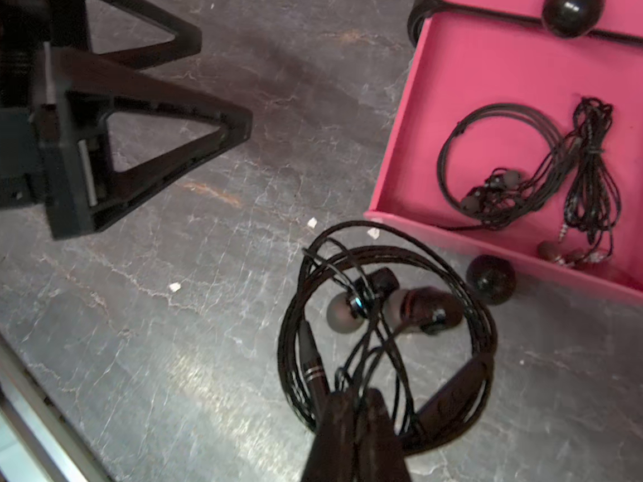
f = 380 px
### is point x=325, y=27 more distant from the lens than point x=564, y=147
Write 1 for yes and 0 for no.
1

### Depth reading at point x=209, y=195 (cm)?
31.6cm.

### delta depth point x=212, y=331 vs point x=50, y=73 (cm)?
16.9cm.

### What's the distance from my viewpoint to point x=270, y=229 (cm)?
29.9cm.

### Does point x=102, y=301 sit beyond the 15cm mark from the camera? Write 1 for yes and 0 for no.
1

